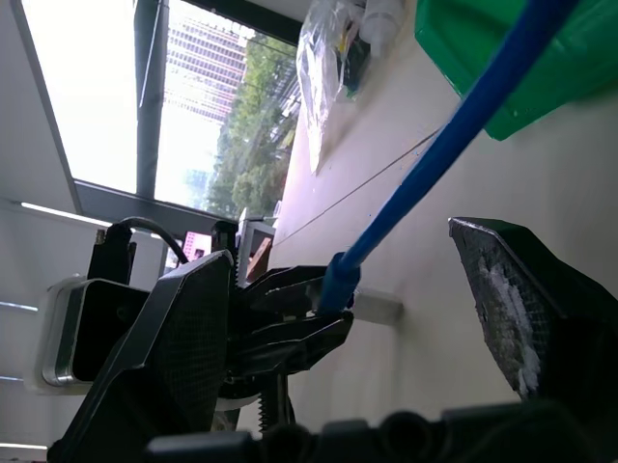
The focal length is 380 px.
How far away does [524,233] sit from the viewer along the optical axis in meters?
0.08

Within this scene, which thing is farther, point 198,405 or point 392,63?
point 392,63

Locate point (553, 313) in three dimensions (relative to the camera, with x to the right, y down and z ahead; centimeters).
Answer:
(4.0, 1.3, 6.0)

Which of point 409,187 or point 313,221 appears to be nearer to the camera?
point 409,187

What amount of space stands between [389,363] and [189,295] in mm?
197

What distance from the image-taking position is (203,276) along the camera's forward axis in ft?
0.28

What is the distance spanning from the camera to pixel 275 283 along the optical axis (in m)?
0.18

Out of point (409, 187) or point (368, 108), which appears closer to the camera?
point (409, 187)

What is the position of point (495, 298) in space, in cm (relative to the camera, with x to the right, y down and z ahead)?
(3.9, 1.4, 7.8)

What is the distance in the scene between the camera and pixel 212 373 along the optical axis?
0.259ft

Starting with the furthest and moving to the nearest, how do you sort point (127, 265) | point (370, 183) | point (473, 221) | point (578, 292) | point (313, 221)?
point (313, 221), point (370, 183), point (127, 265), point (473, 221), point (578, 292)

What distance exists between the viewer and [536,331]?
0.06 m

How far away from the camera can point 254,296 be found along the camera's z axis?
0.595 ft

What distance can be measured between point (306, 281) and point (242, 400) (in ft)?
0.19

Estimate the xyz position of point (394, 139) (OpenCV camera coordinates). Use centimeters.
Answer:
(8.4, -8.5, 35.1)

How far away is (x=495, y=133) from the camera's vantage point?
188 mm

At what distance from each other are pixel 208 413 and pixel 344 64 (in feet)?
1.57

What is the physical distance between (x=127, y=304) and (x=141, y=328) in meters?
0.11

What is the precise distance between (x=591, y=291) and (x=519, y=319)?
12 mm

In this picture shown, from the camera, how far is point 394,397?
0.750ft

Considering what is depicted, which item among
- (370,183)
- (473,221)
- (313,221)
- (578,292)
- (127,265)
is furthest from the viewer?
(313,221)

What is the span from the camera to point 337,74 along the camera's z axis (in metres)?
0.49

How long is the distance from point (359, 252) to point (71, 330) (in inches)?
4.89
